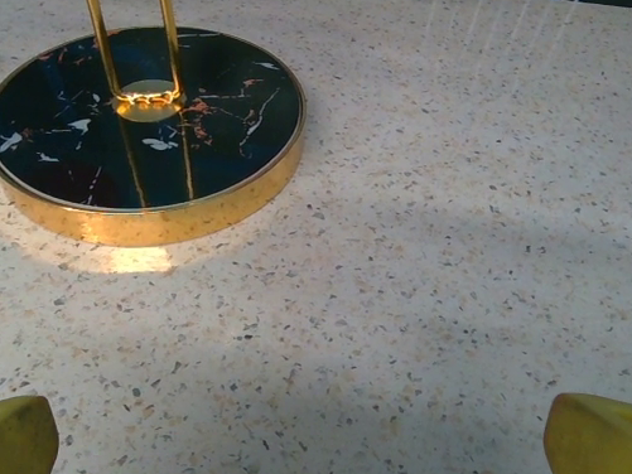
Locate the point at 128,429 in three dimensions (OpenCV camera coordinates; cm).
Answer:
(-6.1, 6.3, 15.7)

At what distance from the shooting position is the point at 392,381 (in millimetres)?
177

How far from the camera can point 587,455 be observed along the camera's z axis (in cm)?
8.4

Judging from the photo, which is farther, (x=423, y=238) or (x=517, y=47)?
(x=517, y=47)

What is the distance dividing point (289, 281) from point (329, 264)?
20 mm

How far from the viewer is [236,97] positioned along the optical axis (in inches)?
9.71

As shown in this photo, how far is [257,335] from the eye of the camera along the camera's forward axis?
0.18 m

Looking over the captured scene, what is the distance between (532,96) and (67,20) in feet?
1.01

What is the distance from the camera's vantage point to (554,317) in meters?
0.20

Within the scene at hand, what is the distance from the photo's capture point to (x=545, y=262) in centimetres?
22.0

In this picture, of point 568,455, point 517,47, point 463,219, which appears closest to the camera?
point 568,455

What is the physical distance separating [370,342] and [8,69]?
0.26 metres

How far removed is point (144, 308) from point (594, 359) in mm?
172

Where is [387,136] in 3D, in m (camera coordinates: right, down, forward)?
(0.039, -0.054, 0.269)

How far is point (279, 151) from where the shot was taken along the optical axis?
0.726 ft

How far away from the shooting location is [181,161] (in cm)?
21.3

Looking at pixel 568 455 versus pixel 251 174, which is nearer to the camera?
pixel 568 455

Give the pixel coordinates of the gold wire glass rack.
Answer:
[145,139]
